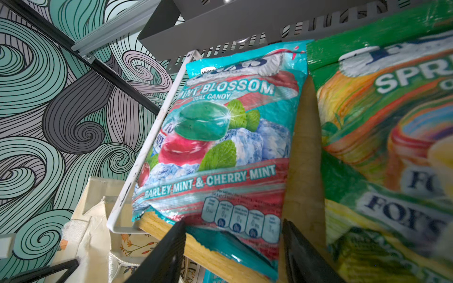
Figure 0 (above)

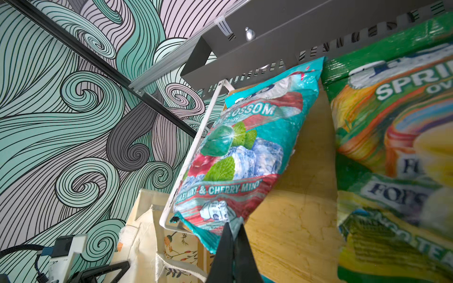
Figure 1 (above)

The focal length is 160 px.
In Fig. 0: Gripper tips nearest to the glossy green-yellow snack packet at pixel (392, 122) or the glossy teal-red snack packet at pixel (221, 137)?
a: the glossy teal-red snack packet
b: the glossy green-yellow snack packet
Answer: a
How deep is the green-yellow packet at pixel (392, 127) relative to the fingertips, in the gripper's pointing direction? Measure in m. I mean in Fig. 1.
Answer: 0.012 meters
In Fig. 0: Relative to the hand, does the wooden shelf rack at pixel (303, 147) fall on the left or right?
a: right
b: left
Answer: a
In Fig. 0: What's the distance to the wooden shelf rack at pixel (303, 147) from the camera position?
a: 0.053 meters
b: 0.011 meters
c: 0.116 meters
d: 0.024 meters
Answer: c
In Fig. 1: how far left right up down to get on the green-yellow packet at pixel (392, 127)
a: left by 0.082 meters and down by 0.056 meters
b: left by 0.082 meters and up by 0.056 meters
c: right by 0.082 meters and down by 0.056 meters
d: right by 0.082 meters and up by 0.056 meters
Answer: d
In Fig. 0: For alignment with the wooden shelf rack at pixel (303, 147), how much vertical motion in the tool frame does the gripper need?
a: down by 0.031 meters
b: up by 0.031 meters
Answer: b
